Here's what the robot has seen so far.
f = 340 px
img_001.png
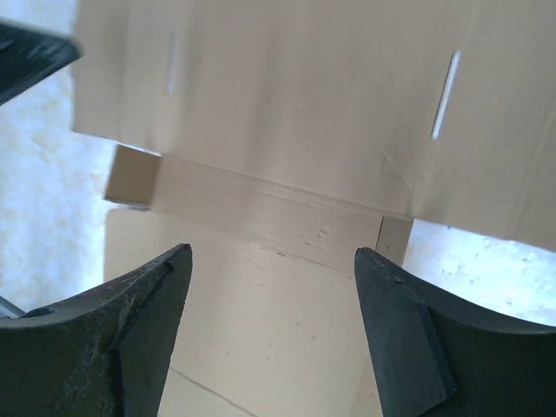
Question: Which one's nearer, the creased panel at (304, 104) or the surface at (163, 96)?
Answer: creased panel at (304, 104)

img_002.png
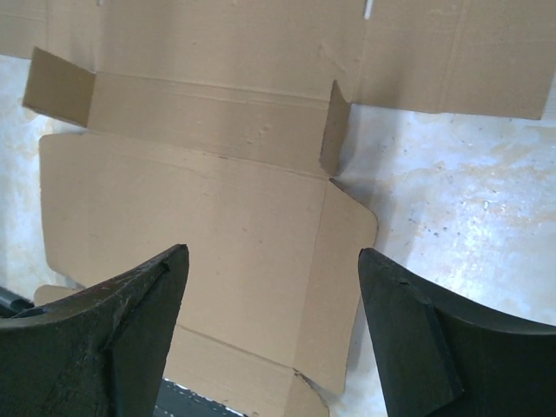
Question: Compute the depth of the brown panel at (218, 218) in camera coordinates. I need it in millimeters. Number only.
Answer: 317

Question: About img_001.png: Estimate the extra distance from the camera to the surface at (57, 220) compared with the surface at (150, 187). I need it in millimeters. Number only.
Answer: 87

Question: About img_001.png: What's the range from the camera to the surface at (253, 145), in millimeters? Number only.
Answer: 309

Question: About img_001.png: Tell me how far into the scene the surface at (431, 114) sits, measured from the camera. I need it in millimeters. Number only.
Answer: 244

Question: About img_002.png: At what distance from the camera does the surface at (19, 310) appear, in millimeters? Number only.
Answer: 439

